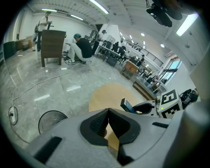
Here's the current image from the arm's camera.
point (94, 92) distance to camera: 10 inches
the carton at (126, 105) ↔ point (83, 51) distance: 55 inches
measured distance point (109, 76) to point (70, 81): 44 inches
point (71, 85) depth (from camera): 28 inches
point (127, 89) depth value: 18 inches
nearer the camera, point (83, 51) or the carton at (126, 105): the carton at (126, 105)
depth reading for point (74, 92): 26 inches
point (70, 81) observed depth: 29 inches
